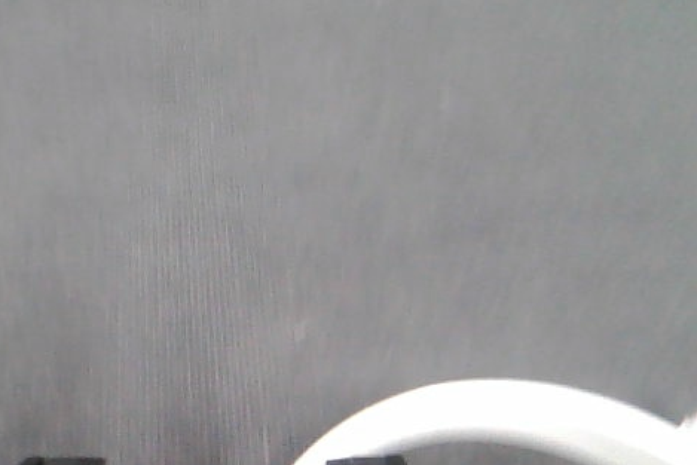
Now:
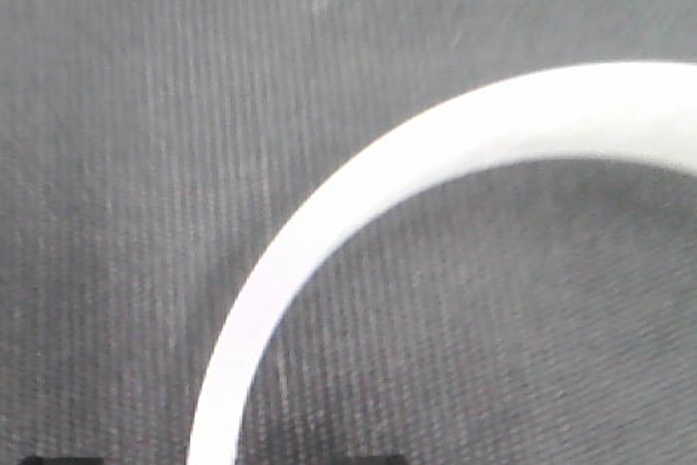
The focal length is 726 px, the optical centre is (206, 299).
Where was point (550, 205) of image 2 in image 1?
out of view
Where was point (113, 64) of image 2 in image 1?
[178, 370]
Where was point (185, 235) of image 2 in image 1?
out of view
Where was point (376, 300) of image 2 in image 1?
out of view
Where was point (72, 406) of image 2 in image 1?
out of view
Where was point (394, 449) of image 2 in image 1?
out of view
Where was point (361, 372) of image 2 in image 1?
out of view
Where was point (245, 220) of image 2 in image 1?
out of view
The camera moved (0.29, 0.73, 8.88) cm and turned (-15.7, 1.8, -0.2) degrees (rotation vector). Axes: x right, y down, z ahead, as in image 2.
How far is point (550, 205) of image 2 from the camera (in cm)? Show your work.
Same point in image 1: out of view, so can't triangulate
Depth ≈ 14.5 cm
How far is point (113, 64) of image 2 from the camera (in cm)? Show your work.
Same point in image 1: (178, 370)
Lens distortion: small
Corrected for the turn = (178, 370) rotated by (15.7, -1.8, 0.2) degrees = (155, 169)
Parallax in y = 169 - 64 = 105 px
Pixels from centre = 169 - 299 = -130 px
Depth = (focal length · move down - pixels from centre · move ahead) / parallax = (726 · 0.73 - (-130) · 8.88) / 105 = (529.98 - (-1154.4)) / 105 = 1684.38 / 105 = 16.0 cm
